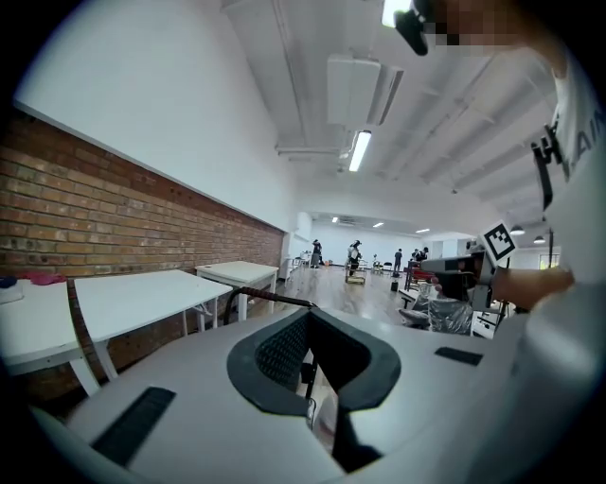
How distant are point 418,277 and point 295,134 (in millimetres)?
4671

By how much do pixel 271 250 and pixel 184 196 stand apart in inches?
88.59

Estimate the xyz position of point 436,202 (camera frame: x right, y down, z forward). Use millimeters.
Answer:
(3921, -1132, 3294)

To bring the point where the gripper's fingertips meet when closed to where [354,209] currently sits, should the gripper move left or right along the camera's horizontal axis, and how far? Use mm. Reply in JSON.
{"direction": "right", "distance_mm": 1327}

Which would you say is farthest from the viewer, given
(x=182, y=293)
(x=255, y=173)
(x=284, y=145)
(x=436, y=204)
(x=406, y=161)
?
(x=436, y=204)

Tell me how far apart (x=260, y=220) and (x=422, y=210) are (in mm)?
4260

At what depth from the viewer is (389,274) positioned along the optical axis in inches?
200.07

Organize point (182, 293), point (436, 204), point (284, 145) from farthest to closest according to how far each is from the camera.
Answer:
point (436, 204), point (284, 145), point (182, 293)

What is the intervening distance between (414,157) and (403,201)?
1.312 metres

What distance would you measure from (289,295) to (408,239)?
490.4 cm

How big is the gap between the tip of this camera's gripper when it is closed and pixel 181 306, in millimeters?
696

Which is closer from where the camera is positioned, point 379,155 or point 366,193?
point 379,155

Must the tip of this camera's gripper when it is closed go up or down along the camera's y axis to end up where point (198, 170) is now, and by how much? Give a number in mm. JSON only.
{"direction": "up", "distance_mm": 602}

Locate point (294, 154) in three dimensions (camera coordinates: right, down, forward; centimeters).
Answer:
(-20.6, -161.2, 243.2)

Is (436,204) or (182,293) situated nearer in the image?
(182,293)

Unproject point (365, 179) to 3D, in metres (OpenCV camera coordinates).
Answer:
(1.725, -1.751, 3.701)

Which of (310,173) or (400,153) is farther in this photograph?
(310,173)

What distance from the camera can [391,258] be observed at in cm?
501.0

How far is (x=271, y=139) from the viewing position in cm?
200.4

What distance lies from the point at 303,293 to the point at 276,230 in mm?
1569

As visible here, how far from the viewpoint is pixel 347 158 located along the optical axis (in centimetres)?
281.5

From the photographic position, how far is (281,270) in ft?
12.654

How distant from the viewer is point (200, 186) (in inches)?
37.76

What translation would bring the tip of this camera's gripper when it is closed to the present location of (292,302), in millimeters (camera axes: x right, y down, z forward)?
(-67, 234, 515)

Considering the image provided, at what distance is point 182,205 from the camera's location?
3.082 feet

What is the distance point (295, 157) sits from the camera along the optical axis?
296.6cm

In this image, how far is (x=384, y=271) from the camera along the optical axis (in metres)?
5.143
